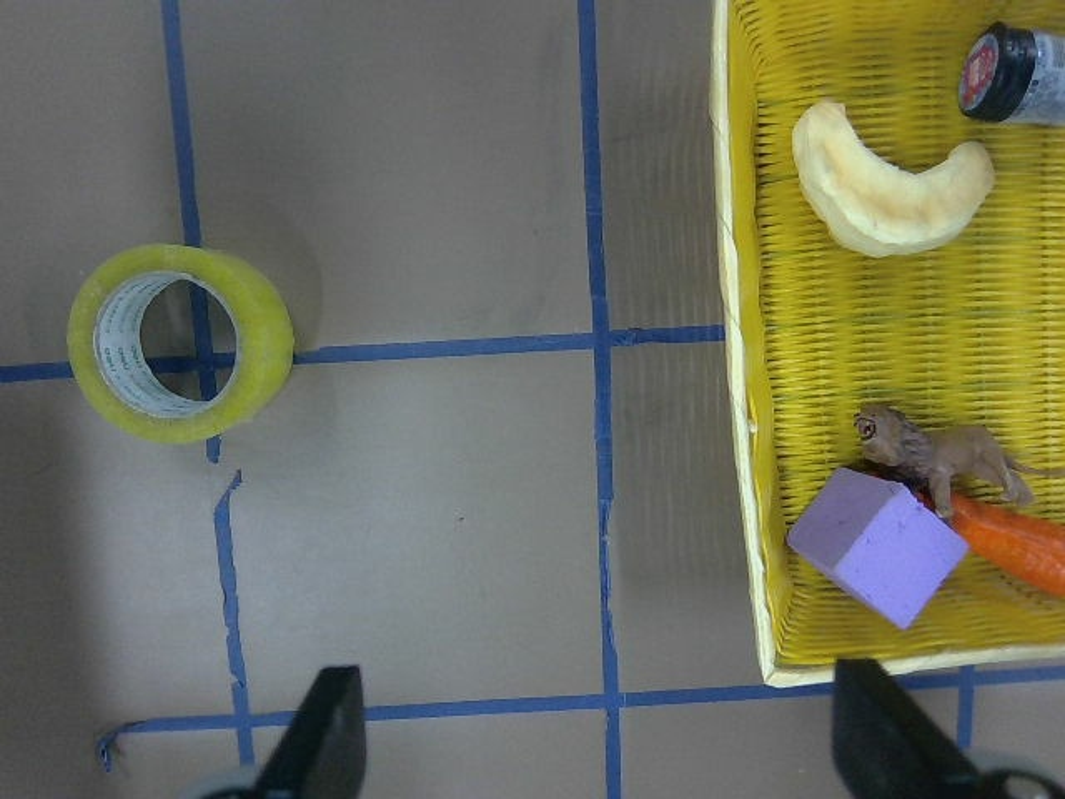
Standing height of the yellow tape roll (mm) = 52
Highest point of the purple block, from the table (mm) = 77
